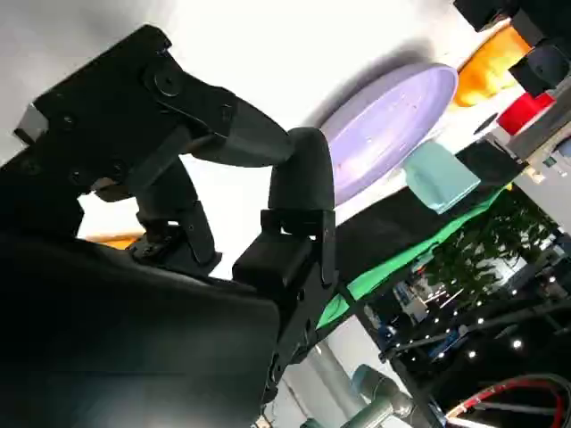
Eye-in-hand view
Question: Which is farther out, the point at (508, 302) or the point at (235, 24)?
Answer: The point at (508, 302).

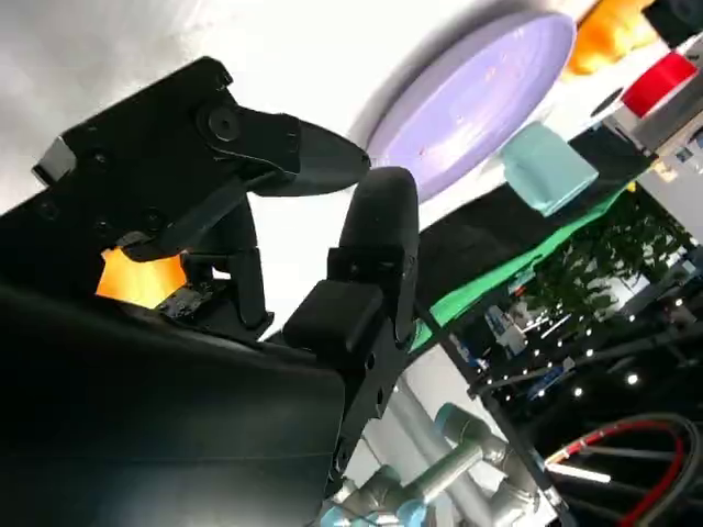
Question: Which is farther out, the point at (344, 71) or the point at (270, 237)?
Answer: The point at (270, 237).

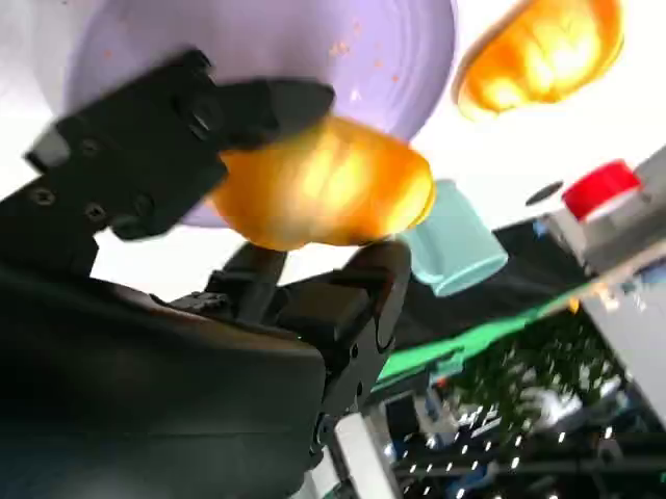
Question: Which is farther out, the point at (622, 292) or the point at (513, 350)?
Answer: The point at (513, 350).

